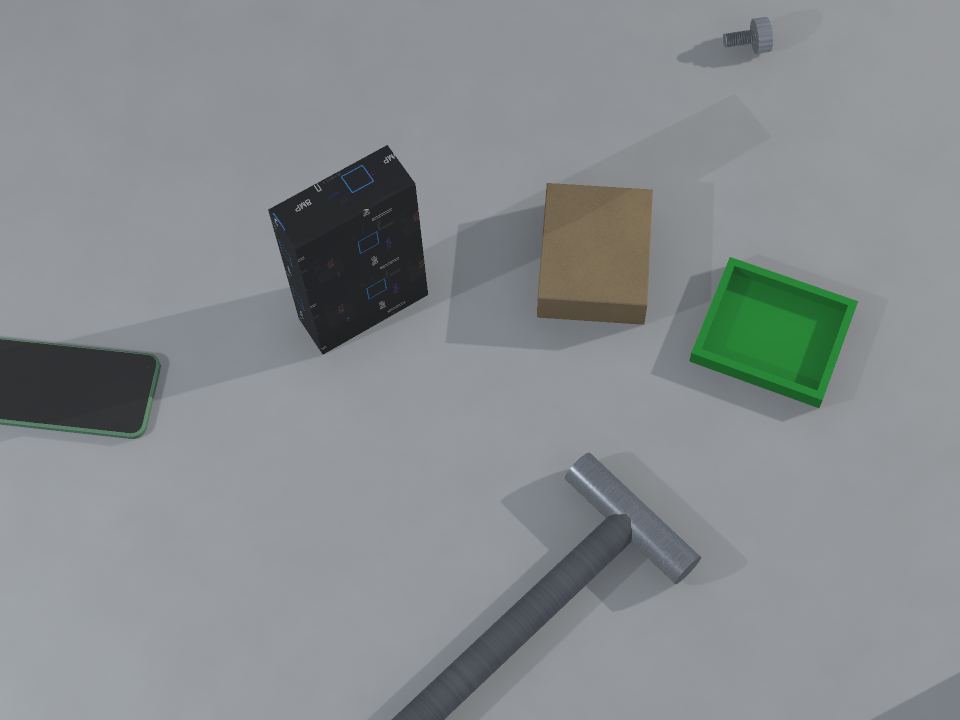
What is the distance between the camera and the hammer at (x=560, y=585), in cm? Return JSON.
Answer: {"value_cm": 111.5}
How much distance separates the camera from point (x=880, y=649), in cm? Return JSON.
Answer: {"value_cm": 111.6}
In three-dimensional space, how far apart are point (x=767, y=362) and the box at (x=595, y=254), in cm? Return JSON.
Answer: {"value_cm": 15.3}
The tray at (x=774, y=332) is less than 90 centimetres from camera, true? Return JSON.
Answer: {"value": false}
